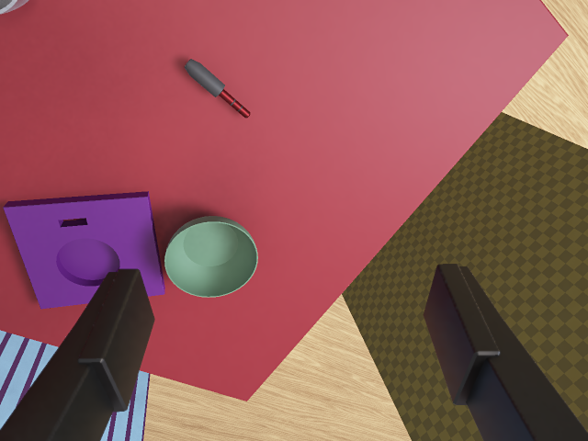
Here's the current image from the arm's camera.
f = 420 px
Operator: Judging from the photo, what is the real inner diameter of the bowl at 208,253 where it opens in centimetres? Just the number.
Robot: 8.0
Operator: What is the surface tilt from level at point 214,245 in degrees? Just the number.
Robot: 0
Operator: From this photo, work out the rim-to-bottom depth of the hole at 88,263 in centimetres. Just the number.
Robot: 0.9
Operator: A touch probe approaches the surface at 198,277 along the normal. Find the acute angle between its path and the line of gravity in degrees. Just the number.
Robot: 53
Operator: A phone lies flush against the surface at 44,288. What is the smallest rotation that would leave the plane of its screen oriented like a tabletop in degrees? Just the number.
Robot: 0
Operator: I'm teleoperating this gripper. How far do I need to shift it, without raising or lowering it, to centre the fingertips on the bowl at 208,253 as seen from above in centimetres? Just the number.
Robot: 14.7
